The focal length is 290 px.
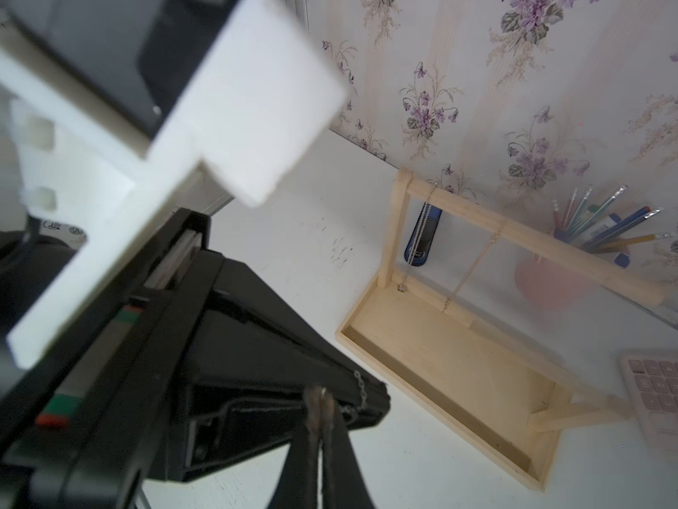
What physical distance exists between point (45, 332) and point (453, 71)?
1.935 ft

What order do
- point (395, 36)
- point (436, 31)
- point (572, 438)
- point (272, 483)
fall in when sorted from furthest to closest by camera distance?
point (395, 36)
point (436, 31)
point (572, 438)
point (272, 483)

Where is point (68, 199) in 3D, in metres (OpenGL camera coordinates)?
(-0.062, 0.012, -0.060)

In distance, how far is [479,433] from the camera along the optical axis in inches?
16.26

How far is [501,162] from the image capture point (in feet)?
1.76

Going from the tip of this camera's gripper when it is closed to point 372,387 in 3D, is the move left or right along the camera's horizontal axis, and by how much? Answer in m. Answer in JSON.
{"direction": "right", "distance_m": 0.020}

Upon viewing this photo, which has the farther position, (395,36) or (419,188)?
(395,36)

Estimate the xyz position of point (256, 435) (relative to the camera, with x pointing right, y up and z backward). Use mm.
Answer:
(-32, -66, -109)

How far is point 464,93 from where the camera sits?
0.51 m

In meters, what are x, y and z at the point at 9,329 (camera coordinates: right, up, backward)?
(-0.083, -0.018, -0.065)

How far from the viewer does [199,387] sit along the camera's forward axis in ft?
0.25

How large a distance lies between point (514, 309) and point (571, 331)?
0.273 ft

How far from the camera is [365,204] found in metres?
0.63

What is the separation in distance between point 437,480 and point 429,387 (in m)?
0.11

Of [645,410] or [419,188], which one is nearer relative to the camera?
[419,188]

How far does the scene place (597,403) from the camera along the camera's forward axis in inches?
11.99

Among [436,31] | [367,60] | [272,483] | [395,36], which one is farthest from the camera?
[367,60]

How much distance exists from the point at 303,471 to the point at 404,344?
430 millimetres

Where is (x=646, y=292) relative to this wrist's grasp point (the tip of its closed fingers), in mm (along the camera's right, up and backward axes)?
(257, 21, -160)

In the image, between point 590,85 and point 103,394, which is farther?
point 590,85

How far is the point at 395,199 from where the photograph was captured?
13.37 inches

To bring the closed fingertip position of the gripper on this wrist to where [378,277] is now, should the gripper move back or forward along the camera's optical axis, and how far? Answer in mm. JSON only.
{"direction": "forward", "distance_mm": 395}

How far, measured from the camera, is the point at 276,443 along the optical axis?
0.11 meters

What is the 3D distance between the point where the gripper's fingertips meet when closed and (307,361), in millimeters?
17

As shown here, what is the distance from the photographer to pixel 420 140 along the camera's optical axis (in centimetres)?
61.5

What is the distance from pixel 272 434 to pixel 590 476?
0.49 meters

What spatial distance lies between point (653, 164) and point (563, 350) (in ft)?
0.87
